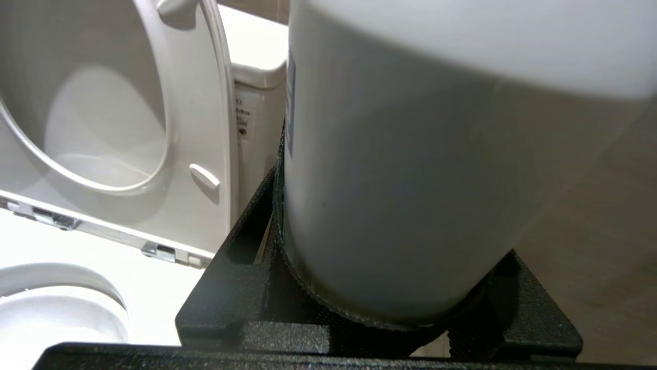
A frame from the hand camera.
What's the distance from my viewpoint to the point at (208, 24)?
About 33.3 centimeters
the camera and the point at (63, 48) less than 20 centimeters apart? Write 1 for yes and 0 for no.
0
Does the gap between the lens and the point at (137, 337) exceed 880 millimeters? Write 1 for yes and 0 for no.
0
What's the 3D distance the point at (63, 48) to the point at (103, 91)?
About 5.8 centimeters
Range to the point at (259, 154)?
About 44.5 centimeters
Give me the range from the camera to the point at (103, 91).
About 40.8 centimeters
